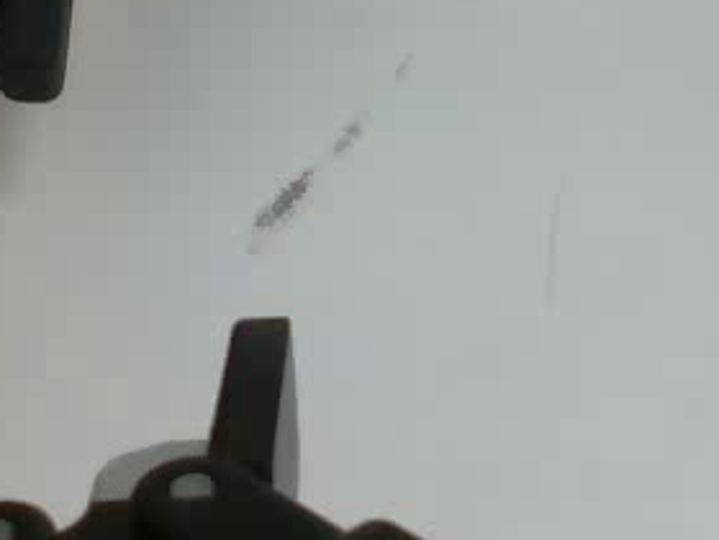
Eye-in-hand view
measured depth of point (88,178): 401 mm
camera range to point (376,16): 426 mm
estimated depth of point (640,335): 390 mm
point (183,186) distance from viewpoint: 402 mm
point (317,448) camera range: 375 mm
